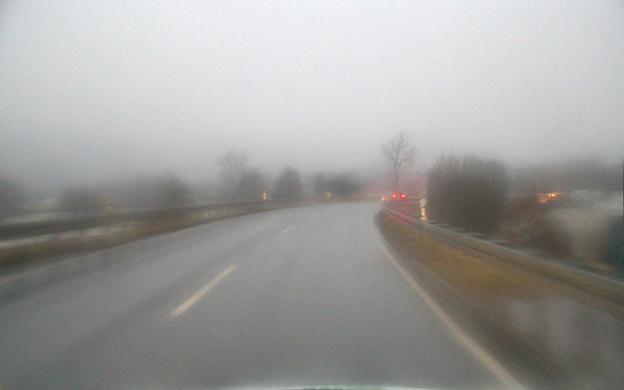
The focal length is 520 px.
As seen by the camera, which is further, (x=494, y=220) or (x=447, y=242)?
(x=494, y=220)

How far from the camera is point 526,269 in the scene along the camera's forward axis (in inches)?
259

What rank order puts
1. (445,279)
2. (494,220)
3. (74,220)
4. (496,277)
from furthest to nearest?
(494,220), (74,220), (445,279), (496,277)

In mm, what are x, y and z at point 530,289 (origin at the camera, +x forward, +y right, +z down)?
(7363, 2993, 1310)

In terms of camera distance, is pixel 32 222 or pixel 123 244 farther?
pixel 123 244

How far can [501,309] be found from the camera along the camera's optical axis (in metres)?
6.55

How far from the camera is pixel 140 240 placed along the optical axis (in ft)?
46.8

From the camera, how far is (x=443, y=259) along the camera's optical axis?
10.4m

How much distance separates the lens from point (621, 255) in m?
6.65

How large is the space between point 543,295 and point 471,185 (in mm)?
40728

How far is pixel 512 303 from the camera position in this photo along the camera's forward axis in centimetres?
672

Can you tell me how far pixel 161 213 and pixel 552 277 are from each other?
1487 cm

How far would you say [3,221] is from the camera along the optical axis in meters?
9.64

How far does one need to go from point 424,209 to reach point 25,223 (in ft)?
29.8

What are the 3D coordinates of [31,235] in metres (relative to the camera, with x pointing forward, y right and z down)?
(10.51, -5.72, 0.83)

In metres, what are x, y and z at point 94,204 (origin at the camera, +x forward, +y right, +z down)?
(14.26, -6.05, 0.33)

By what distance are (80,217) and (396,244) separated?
8828mm

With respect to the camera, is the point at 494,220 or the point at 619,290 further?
the point at 494,220

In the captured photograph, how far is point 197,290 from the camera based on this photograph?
24.9 ft

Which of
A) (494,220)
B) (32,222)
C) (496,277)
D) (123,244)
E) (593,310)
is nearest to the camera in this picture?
(593,310)

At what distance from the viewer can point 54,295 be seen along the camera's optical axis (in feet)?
23.6

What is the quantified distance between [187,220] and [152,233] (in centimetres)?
486

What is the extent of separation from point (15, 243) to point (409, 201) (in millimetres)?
9409
